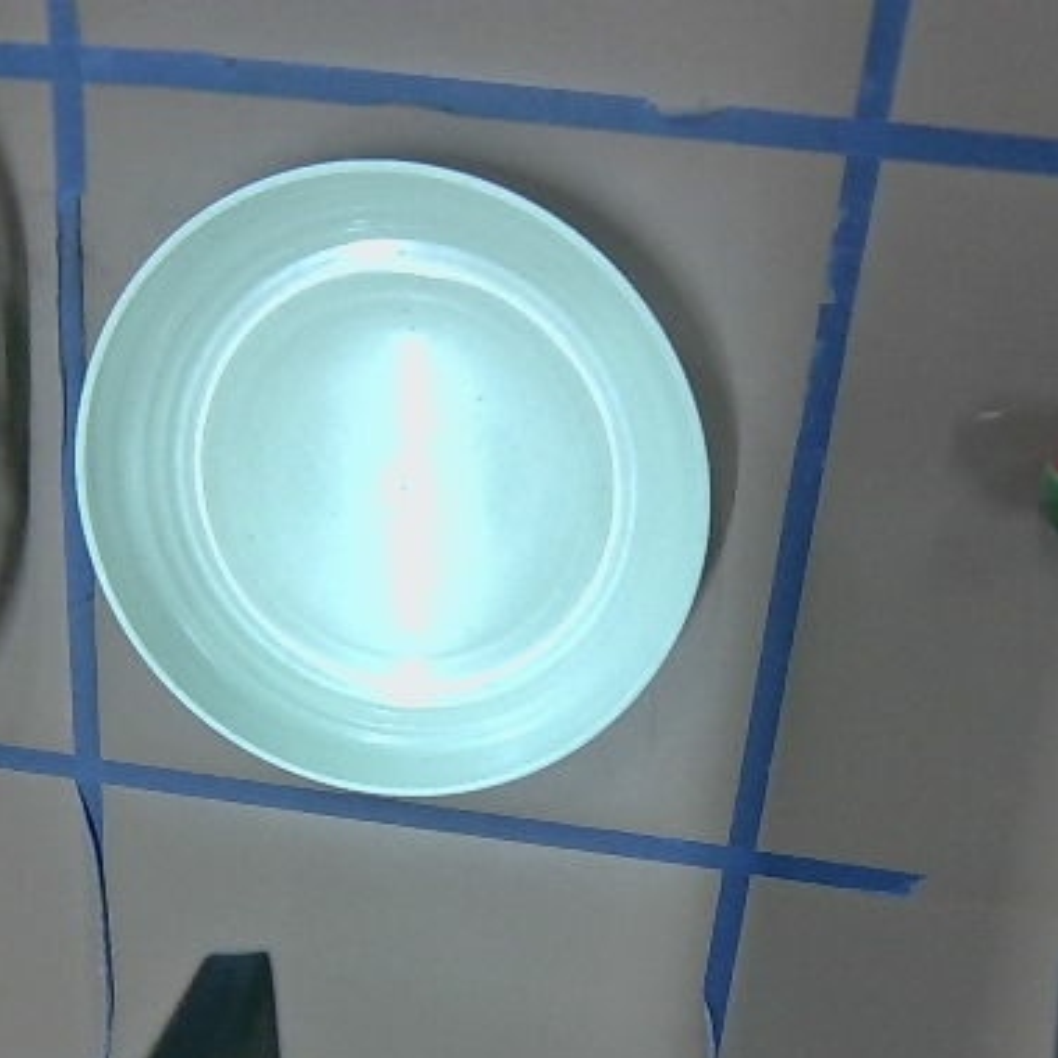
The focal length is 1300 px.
Hey, how wide's the plate? About 195 millimetres.
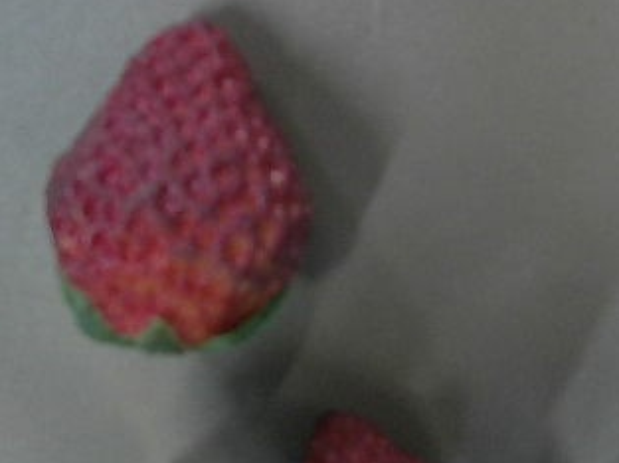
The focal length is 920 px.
Hey, how wide's the red strawberry at <175, 196>? About 29 millimetres.
